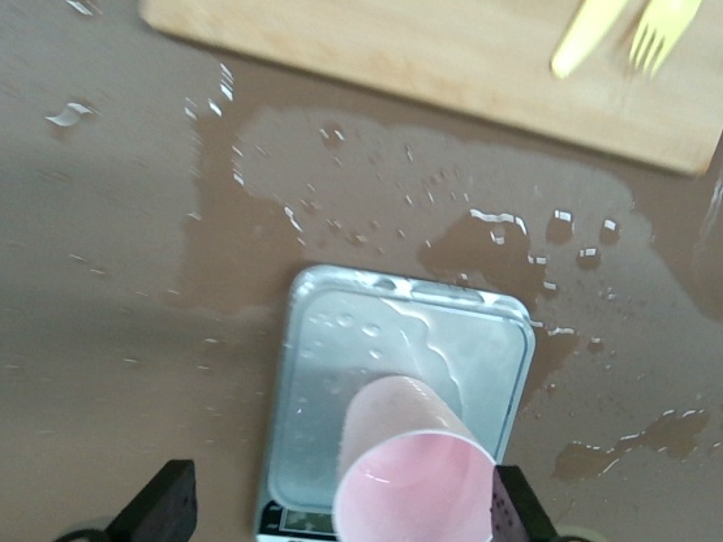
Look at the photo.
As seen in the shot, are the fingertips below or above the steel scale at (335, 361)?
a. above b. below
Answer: b.
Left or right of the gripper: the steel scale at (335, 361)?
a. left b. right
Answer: a.
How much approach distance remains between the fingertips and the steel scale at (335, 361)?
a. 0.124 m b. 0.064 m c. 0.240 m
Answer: a.
